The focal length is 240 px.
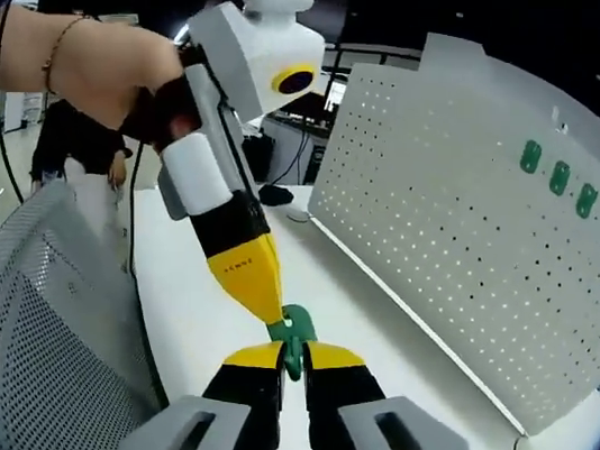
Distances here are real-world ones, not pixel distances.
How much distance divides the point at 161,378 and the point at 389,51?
4499 millimetres

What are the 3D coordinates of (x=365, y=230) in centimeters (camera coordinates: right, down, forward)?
(12.3, 1.0, 43.4)

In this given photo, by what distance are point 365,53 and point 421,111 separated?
4.410 metres

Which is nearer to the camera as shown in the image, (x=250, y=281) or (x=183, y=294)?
(x=250, y=281)

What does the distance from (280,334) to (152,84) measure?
0.144m

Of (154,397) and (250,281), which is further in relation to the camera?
(154,397)

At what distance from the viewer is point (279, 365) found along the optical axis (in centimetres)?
7.9

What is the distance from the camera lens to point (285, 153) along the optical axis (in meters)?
2.506

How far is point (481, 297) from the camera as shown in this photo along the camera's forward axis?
0.259 metres

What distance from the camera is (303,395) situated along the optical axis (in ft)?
0.670

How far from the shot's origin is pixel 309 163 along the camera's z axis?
95.15 inches

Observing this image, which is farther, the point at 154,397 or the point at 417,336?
the point at 417,336

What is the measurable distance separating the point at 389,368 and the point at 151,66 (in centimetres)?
37.5

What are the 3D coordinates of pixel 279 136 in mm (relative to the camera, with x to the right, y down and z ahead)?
(-225, -995, 2530)

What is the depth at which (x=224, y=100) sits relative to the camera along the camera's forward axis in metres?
0.117

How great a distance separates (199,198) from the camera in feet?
0.282

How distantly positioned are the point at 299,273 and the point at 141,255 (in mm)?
255

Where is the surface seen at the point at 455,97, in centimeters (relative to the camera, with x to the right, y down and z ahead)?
(23.5, -19.3, 26.2)

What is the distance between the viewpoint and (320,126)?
302.8 cm

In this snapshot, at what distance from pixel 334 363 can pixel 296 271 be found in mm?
303

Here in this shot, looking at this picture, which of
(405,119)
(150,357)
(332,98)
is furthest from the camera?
(332,98)

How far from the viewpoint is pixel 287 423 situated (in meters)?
0.171

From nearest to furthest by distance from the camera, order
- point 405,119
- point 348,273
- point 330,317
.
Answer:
point 330,317, point 405,119, point 348,273
